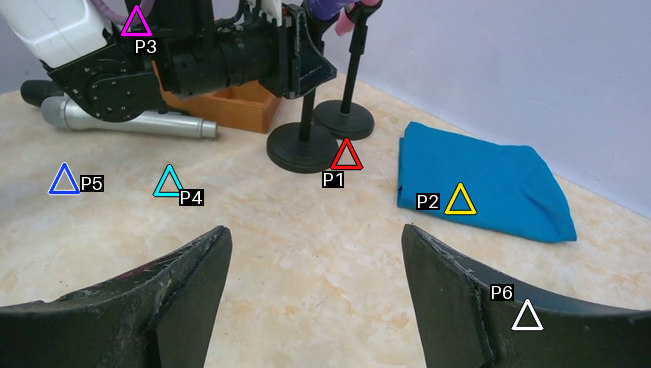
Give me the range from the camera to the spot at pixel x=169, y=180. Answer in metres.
0.437

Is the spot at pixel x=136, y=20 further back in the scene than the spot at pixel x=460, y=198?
No.

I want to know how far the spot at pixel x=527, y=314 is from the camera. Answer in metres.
0.060

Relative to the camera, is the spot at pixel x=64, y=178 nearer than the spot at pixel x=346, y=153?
Yes.

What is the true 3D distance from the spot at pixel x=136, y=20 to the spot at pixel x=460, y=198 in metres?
0.421

